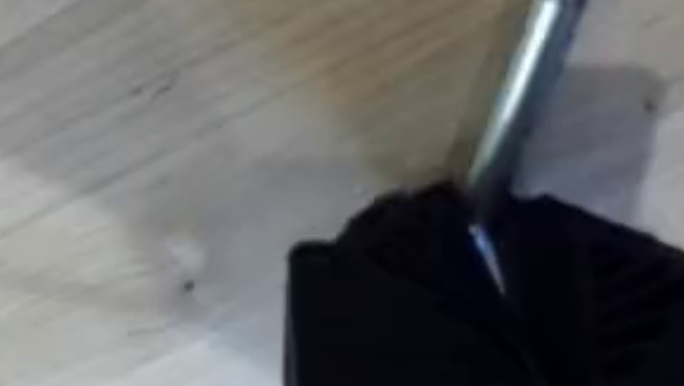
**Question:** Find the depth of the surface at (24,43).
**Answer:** 178mm

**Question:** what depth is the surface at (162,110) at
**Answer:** 190mm

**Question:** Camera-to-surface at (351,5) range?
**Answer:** 182mm

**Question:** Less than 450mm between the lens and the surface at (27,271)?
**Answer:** yes

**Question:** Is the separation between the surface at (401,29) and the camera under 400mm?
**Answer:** yes

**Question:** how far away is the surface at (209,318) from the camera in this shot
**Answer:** 223mm

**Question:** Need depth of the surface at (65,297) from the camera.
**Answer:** 214mm

